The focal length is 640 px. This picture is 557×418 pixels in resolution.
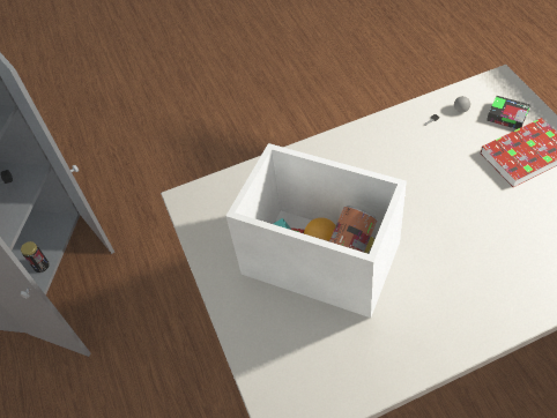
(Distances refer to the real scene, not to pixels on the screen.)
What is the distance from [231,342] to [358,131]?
64.6cm

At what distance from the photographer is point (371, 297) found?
125.6cm

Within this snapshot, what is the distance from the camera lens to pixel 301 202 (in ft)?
4.744

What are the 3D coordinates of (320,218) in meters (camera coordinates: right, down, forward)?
(0.091, 0.021, 1.370)

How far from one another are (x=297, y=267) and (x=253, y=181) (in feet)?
0.633

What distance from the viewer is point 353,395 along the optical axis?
1.235 metres

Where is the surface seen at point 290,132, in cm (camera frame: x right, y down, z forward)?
(5.6, -35.4, 294.4)

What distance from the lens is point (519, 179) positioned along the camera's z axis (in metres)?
1.476

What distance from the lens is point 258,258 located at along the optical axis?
132.5 centimetres

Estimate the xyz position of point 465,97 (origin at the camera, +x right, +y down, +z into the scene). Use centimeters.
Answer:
(47.9, -28.6, 162.1)

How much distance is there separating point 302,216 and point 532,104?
27.20 inches

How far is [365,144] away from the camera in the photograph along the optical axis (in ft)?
5.285

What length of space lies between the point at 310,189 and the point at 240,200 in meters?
0.194

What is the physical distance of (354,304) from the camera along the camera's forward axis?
1.310 meters

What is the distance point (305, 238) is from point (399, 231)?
27.1 centimetres

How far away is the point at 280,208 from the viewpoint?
1.500 meters

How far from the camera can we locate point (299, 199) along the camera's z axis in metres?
1.437

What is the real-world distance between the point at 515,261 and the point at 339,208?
1.313 feet
